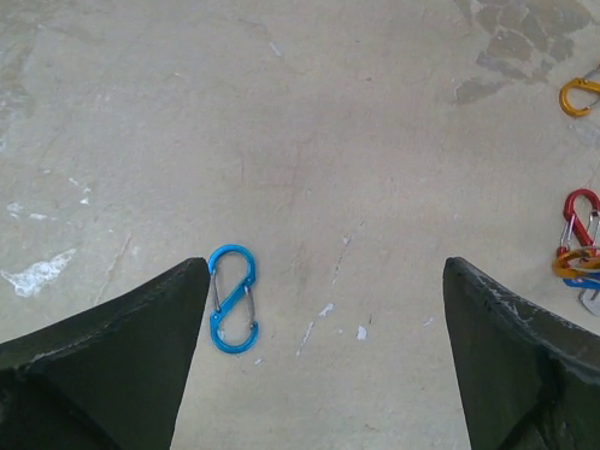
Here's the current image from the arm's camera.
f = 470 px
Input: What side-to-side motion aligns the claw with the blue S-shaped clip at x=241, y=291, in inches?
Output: 1.8 in to the left
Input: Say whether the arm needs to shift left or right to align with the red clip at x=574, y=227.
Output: Right
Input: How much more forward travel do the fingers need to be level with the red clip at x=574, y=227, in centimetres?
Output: Approximately 8.6 cm
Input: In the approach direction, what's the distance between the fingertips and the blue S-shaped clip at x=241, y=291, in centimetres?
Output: Approximately 3.6 cm
